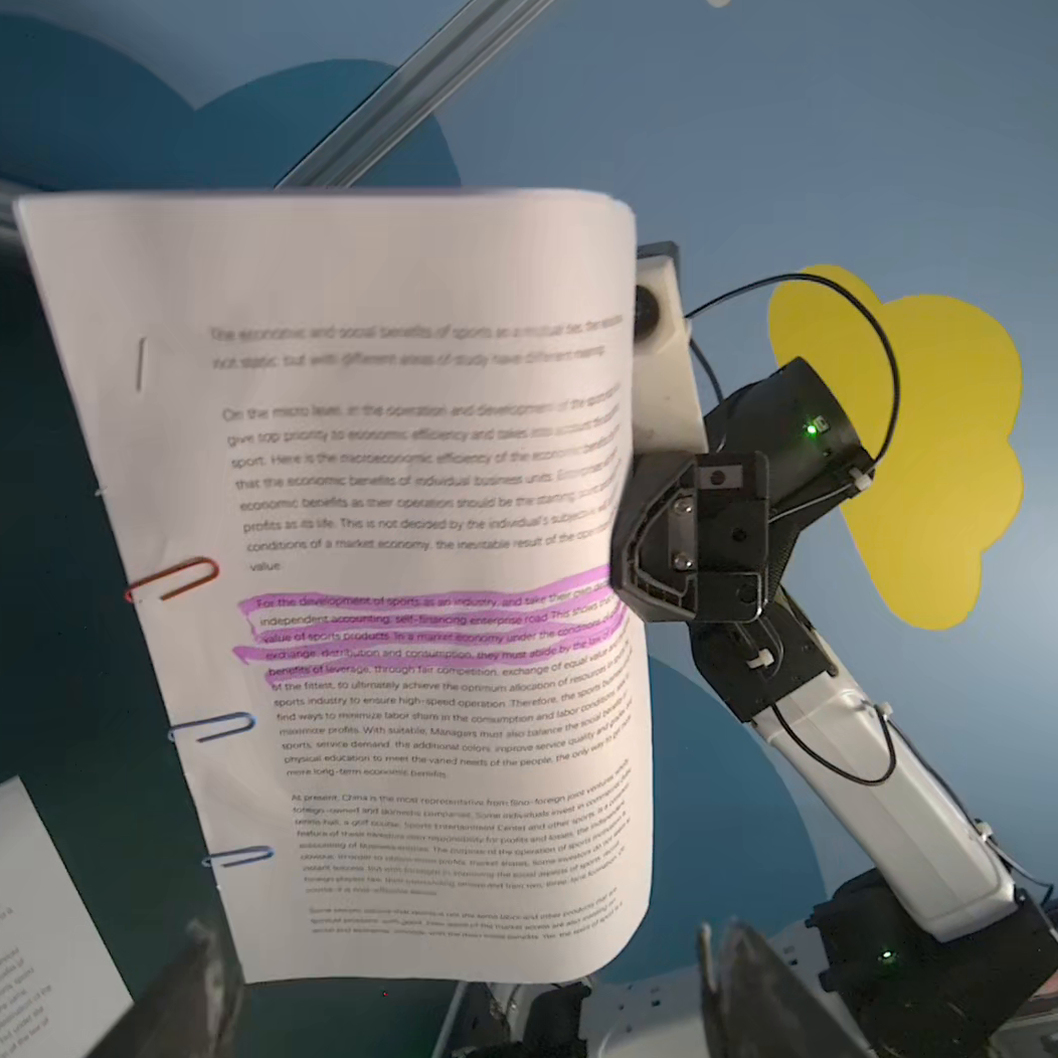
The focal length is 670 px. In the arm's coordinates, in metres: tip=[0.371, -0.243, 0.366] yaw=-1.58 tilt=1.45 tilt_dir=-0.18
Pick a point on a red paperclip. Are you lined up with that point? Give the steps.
Red paperclip: at (173, 581)
Where the gripper would land if it went straight down: left of the picture
Gap right in the picture ≈ -0.022 m (measured parallel to the ground, though from here the point appears right of the landing spot)
Gap up in the picture ≈ 0.121 m
Picture right, in the arm's axes = (cos(yaw), sin(yaw)) = (cos(-1.58), sin(-1.58)) = (-0.009, -1.000)
Picture up, in the arm's axes = (-sin(yaw), cos(yaw)) = (1.000, -0.009)
Move = gap right × picture right + gap up × picture up = -0.022 × (-0.009, -1.000) + 0.121 × (1.000, -0.009) = (0.121, 0.021) m
New position = tip + move = (0.371, -0.243) + (0.121, 0.021) = (0.492, -0.222) m
Distance to move = √(0.121² + 0.021²) = 0.123 m
Lined up (within 0.02 m)? 0.123 ≥ 0.02, so no
